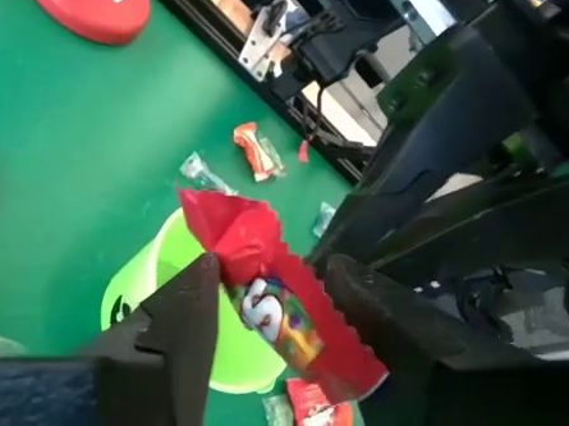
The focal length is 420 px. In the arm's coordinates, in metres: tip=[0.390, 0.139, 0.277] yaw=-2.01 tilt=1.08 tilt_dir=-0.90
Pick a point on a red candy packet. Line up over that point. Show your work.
Red candy packet: pixel (265, 291)
Where the gripper would land: (6, 388)
Offset right in the picture ≈ -0.007 m (measured in the arm's xy plane; from this camera angle, the point appears right of the landing spot)
Offset up in the picture ≈ -0.008 m (measured in the arm's xy plane; from this camera angle, the point appears above the landing spot)
Picture right, in the arm's axes = (cos(yaw), sin(yaw)) = (cos(-2.01), sin(-2.01)) = (-0.425, -0.905)
Picture up, in the arm's axes = (-sin(yaw), cos(yaw)) = (0.905, -0.425)
Move = offset right × picture right + offset up × picture up = -0.007 × (-0.425, -0.905) + (-0.008) × (0.905, -0.425) = (-0.004, 0.010) m
Goal = tip + move = (0.390, 0.139) + (-0.004, 0.010) = (0.386, 0.149) m
Length of the move = √((-0.004)² + 0.010²) = 0.011 m
Already lined up (within 0.02 m)? 0.011 < 0.02, so yes
